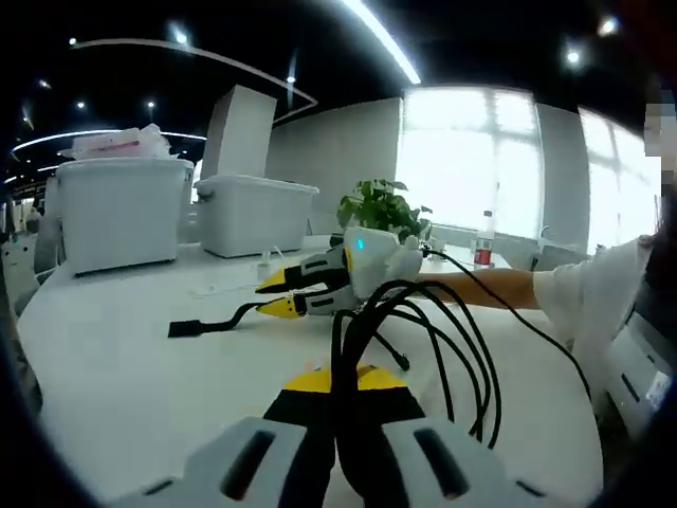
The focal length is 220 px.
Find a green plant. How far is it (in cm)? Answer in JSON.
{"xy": [374, 205], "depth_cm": 89.0}
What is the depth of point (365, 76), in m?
2.253
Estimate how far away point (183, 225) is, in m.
0.740
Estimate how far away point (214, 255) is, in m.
0.623
